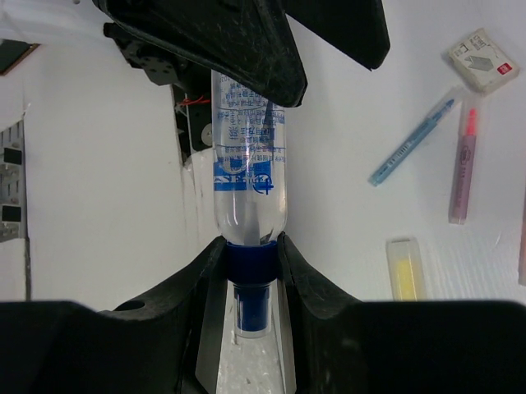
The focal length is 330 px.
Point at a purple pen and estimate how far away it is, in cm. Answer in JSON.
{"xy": [472, 103], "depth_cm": 28.9}
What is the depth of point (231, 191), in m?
0.131
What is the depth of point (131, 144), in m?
0.508
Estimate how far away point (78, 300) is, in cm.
52.5
